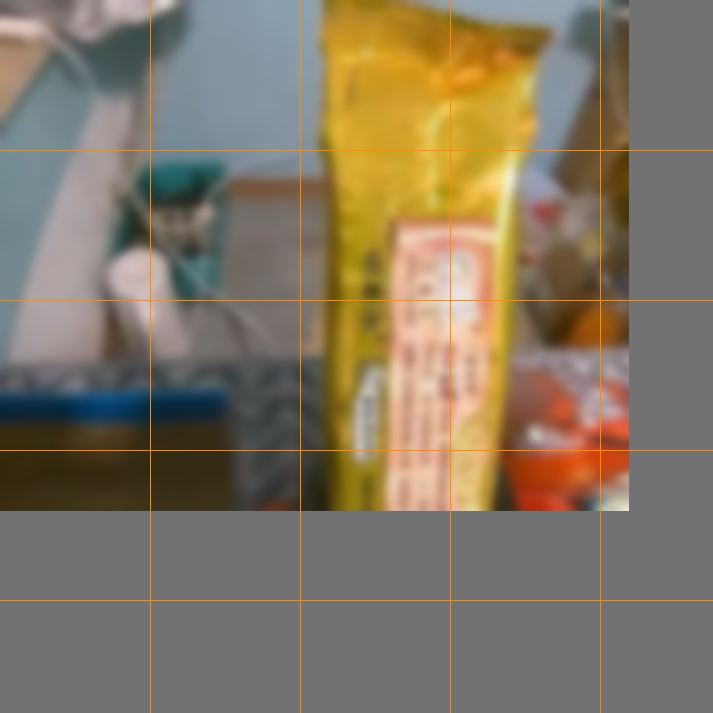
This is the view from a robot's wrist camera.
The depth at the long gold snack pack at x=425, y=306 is 9.2 cm.
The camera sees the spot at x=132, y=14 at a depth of 82.5 cm.
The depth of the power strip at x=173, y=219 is 137.3 cm.
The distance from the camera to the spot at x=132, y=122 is 128.4 cm.
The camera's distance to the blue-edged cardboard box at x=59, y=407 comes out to 27.1 cm.
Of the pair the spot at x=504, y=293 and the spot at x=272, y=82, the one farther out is the spot at x=272, y=82.
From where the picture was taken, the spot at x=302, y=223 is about 152.1 cm away.
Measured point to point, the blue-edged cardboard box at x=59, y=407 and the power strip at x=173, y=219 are 113.6 cm apart.
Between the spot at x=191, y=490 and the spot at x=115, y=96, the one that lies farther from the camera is the spot at x=115, y=96.
